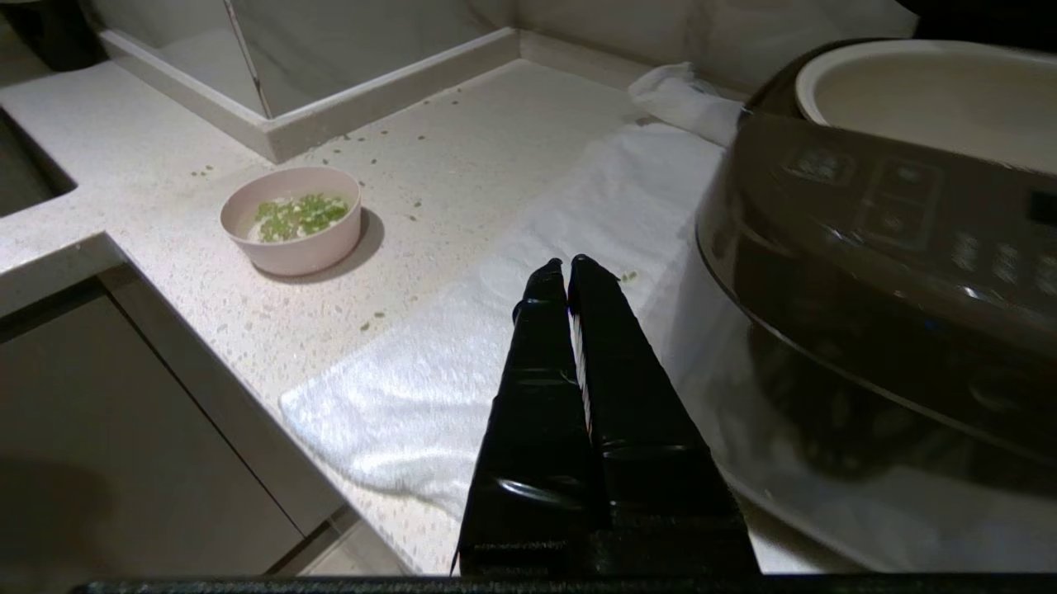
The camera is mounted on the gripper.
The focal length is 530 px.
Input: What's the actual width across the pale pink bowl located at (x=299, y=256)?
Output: 0.121 m
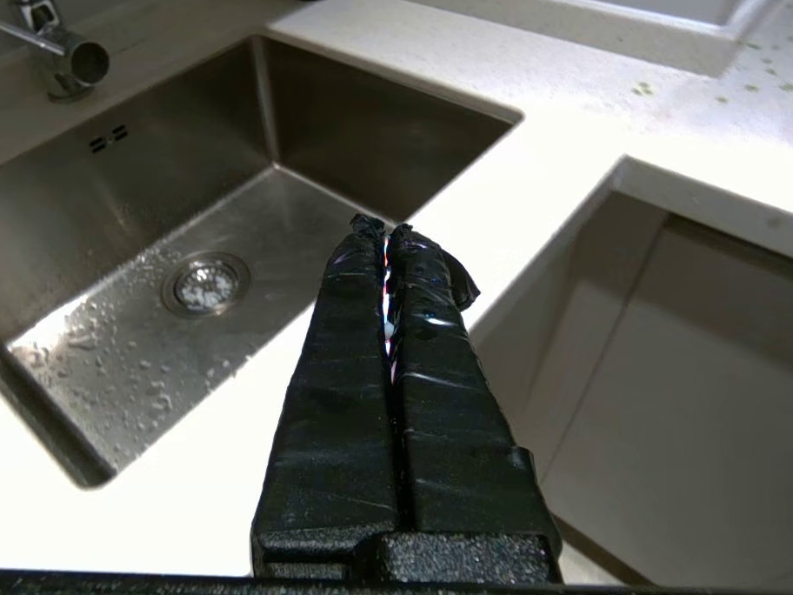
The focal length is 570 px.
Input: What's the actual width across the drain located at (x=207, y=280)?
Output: 0.114 m
